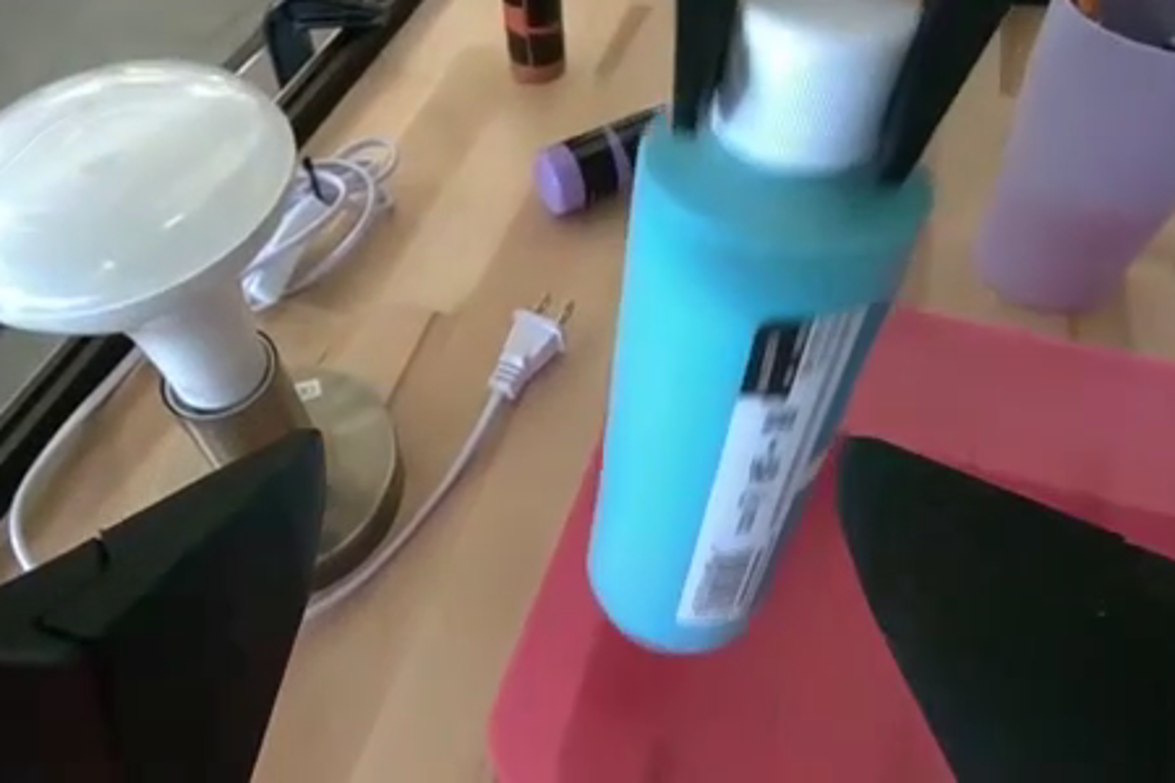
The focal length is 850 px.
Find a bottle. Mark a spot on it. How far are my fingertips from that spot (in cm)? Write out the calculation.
Where the fingertips would meet: pixel (584, 469), depth: about 11.0 cm
Bottle: pixel (768, 236), depth: about 12.5 cm
Forward = object depth - fingertip depth = 12.5 - 11.0 = 1.5 cm
Right of the fingertips: about 2.9 cm
Down from the fingertips: about -3.2 cm
Distance = sqrt(forward^2 + right^2 + down^2) = sqrt(1.5^2 + 2.9^2 + (-3.2)^2) = 4.6 cm
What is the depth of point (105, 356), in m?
0.381
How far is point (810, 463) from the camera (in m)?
0.161
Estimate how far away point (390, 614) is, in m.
0.305
